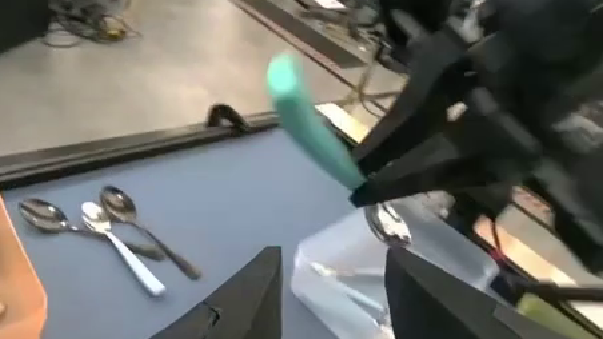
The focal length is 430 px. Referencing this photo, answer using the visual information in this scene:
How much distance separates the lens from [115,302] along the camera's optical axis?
449 millimetres

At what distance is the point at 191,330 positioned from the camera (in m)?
0.063

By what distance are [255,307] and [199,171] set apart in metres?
0.612

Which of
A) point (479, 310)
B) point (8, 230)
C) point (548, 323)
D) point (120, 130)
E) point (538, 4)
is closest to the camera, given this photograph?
point (479, 310)

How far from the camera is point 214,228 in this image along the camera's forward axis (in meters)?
0.577

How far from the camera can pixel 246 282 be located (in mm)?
82

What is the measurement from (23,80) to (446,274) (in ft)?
8.274

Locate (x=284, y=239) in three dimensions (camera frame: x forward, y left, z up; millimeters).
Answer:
(603, 23, -99)

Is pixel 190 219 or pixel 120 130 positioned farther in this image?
pixel 120 130

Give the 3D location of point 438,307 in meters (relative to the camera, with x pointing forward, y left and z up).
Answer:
(0.075, -0.024, -0.024)

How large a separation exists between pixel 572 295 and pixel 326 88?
9.019 feet

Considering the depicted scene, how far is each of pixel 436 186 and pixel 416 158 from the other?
0.018m

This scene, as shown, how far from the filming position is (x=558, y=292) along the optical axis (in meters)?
0.612

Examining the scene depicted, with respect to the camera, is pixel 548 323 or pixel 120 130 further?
pixel 120 130

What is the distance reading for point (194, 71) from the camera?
9.116ft

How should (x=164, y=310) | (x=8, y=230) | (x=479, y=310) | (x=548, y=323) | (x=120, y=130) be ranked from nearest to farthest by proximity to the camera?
(x=479, y=310)
(x=8, y=230)
(x=164, y=310)
(x=548, y=323)
(x=120, y=130)

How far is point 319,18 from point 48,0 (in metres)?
2.659

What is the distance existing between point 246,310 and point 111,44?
2.993 metres

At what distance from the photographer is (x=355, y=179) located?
215 millimetres

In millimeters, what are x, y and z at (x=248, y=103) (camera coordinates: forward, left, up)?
(2674, 324, 402)

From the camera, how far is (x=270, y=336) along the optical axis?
0.082 meters

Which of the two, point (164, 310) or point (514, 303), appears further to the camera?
point (514, 303)

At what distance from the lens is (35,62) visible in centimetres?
229.4
